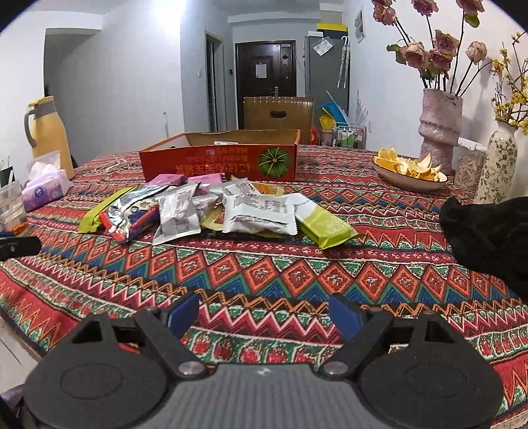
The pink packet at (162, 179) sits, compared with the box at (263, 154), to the left in the photo.
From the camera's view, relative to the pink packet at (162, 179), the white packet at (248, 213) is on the right.
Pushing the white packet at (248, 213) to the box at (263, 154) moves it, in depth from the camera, farther
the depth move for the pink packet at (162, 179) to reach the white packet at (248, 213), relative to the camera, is closer
